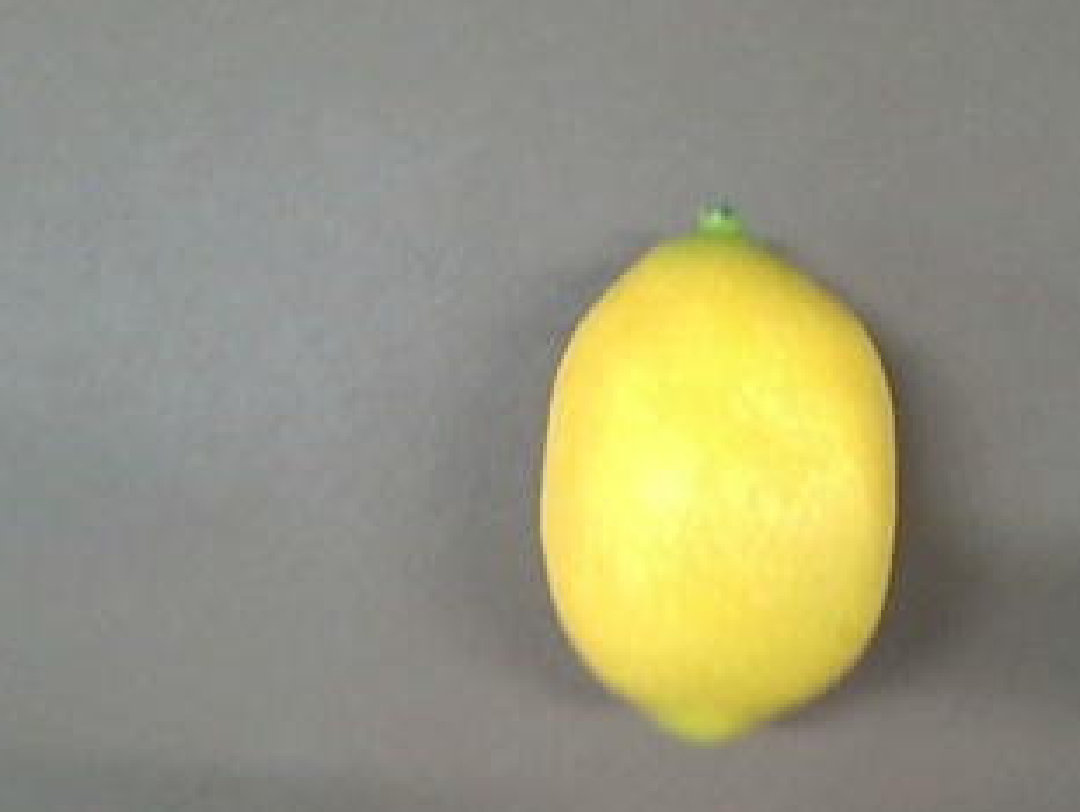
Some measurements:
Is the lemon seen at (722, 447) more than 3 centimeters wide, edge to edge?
Yes
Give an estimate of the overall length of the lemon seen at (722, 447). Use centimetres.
10
